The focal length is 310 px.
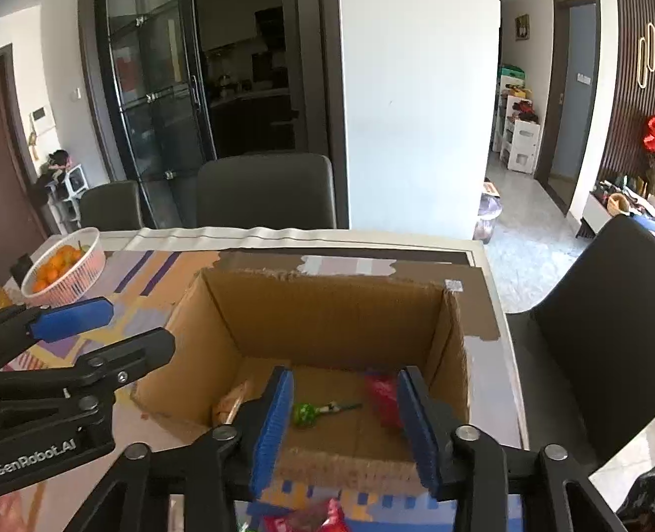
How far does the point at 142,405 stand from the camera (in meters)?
0.175

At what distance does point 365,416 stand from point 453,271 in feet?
0.977

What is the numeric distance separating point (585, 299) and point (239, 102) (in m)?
3.491

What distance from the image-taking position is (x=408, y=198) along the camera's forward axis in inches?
51.70

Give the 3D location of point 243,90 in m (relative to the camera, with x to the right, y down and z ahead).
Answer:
(-1.014, -2.090, 3.144)

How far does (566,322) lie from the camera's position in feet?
1.740

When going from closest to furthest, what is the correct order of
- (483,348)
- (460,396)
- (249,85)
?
(460,396) → (483,348) → (249,85)

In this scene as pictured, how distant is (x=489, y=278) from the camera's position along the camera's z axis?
46.6cm

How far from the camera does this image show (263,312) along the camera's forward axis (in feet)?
0.986

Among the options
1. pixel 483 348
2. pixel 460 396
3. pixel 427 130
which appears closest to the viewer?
pixel 460 396

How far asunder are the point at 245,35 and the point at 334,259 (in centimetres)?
353.0

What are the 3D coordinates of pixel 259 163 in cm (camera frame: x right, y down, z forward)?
(-16.6, -25.1, 70.9)

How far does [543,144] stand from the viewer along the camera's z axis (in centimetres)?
247.3

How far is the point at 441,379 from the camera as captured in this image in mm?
232

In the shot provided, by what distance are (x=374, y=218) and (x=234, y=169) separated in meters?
0.822

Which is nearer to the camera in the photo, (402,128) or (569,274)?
(569,274)

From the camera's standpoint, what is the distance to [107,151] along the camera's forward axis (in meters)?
1.502

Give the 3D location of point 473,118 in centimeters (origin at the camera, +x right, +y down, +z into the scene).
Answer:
(56.1, -59.8, 102.2)

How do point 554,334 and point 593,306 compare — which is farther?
point 554,334

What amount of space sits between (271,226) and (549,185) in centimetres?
313.3

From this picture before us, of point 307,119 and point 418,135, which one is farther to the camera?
point 307,119

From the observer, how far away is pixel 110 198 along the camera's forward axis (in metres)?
0.767
